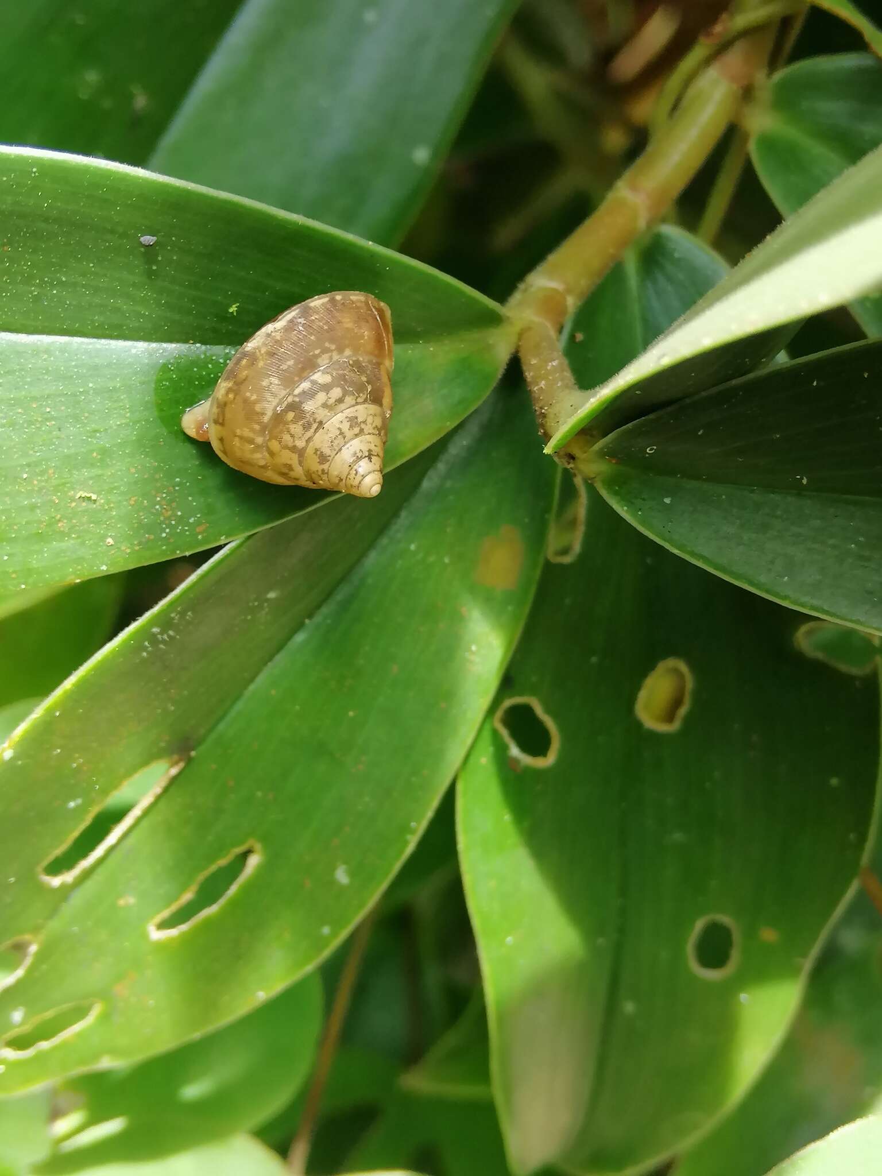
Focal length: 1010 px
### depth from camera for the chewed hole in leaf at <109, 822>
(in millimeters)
118 millimeters

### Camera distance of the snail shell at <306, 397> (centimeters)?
9.6 centimeters

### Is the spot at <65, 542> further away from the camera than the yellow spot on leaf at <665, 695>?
No

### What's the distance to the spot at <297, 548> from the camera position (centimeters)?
10.2 centimeters

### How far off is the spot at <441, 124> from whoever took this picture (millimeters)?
113 millimeters

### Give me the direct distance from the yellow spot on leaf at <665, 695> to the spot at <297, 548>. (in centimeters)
4.3 centimeters

